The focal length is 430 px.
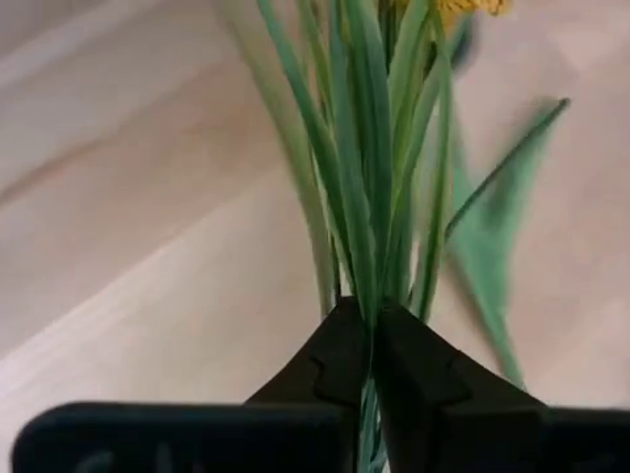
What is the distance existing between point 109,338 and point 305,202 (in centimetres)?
9.4

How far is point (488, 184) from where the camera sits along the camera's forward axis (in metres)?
0.195

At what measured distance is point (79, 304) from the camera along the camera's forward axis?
161mm

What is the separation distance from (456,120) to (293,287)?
0.346 feet

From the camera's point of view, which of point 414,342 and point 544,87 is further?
point 544,87

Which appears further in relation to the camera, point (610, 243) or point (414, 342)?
point (610, 243)

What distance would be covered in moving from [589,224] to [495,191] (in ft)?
0.169

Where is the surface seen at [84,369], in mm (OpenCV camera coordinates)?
(-88, 51, 159)

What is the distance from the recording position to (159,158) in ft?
0.559

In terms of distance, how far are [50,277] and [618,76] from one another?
275 mm

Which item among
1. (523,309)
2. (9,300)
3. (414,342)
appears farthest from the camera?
(523,309)

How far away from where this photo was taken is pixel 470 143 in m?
0.195

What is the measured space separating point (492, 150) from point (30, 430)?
0.201 m

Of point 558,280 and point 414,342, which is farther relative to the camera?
point 558,280

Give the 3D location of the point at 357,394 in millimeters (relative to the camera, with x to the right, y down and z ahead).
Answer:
(6, 23, 62)

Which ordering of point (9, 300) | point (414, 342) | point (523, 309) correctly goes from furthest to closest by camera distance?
point (523, 309) > point (9, 300) > point (414, 342)

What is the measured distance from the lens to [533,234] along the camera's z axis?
0.197 metres

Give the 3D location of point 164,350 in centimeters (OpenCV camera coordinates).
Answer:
(-5.9, 4.5, 16.5)

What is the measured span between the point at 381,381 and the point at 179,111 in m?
0.139

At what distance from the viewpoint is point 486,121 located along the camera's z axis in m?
0.197

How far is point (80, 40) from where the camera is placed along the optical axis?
16.8cm

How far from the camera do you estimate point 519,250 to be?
195 millimetres

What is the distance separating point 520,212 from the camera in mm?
197
